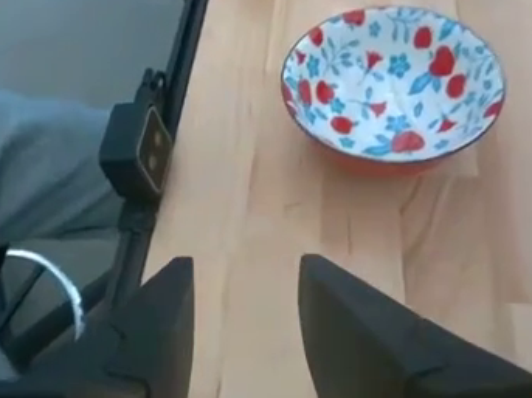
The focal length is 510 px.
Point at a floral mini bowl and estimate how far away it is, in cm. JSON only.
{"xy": [394, 84], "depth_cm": 33.2}
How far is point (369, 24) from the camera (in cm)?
31.9
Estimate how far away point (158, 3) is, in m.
1.759
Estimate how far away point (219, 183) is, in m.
0.332
